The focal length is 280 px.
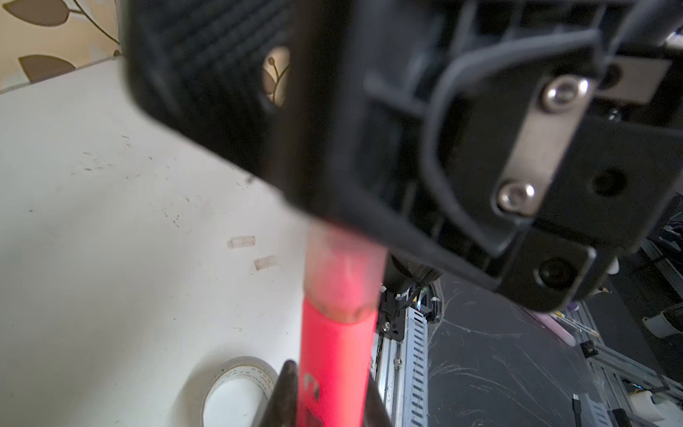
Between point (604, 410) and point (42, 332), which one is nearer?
point (42, 332)

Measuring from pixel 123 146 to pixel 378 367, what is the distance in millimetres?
558

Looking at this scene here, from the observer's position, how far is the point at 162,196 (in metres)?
0.45

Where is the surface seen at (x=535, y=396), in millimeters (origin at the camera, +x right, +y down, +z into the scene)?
(328, 292, 487)

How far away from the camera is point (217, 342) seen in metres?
0.34

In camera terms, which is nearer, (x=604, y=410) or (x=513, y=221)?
(x=513, y=221)

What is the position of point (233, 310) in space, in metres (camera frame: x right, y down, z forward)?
(-0.152, 0.128, 0.377)

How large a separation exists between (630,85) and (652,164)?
18 millimetres

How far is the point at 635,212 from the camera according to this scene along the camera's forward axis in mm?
71

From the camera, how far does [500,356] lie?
512 millimetres

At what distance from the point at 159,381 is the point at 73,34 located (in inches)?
26.96

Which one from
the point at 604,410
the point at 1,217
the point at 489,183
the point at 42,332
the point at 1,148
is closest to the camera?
the point at 489,183

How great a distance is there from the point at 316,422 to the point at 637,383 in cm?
87.8

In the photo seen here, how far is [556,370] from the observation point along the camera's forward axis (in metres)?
0.54

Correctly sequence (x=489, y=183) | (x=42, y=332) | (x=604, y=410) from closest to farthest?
(x=489, y=183), (x=42, y=332), (x=604, y=410)

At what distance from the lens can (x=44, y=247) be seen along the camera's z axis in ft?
1.08

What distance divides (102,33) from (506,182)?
34.73 inches

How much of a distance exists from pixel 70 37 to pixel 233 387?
727 millimetres

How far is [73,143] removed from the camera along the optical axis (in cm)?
44.3

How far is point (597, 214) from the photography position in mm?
74

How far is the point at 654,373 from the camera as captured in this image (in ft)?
2.09

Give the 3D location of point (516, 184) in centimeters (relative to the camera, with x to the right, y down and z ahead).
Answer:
(3.9, -0.6, 6.6)

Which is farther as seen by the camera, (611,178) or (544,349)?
(544,349)
